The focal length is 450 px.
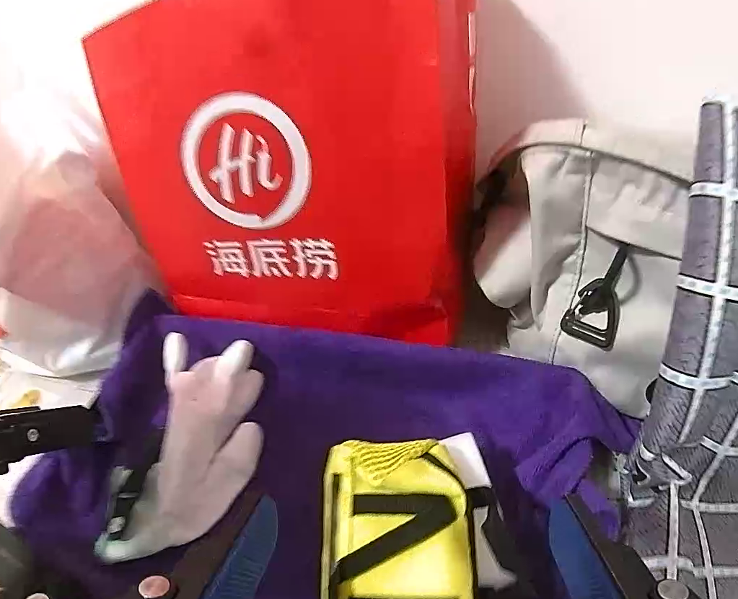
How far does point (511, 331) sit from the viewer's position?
29.4 centimetres

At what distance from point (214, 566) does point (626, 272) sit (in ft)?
0.770

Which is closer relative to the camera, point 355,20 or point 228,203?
point 355,20

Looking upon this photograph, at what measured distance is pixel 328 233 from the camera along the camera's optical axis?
0.844 feet

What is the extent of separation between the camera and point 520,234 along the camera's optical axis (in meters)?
0.260

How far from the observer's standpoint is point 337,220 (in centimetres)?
25.0

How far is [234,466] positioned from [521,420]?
0.173 meters

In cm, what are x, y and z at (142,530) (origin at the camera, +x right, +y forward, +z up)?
(-13.5, 20.6, -12.4)

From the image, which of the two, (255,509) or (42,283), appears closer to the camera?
(255,509)

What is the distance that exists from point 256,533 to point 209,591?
0.075ft

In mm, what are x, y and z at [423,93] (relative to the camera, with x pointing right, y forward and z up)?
(24, 198, 101)

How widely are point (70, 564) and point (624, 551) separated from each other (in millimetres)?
263

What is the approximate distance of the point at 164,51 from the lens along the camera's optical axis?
0.211 metres

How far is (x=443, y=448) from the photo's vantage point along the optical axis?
0.643ft

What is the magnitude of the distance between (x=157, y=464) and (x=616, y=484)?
0.937ft

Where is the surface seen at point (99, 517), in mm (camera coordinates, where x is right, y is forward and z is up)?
(-182, 227, -131)

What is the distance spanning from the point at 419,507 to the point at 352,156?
176mm

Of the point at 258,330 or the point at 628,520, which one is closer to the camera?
the point at 628,520

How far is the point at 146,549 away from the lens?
0.201m

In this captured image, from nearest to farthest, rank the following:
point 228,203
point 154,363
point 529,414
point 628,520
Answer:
point 628,520 < point 529,414 < point 228,203 < point 154,363

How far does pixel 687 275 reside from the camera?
157 millimetres

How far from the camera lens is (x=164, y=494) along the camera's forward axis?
0.216 metres

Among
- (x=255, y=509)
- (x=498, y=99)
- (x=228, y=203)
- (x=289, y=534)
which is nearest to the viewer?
(x=255, y=509)
